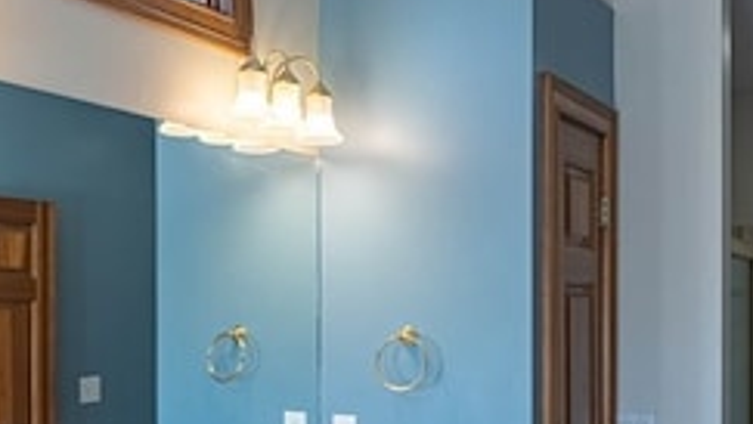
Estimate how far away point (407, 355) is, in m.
2.521
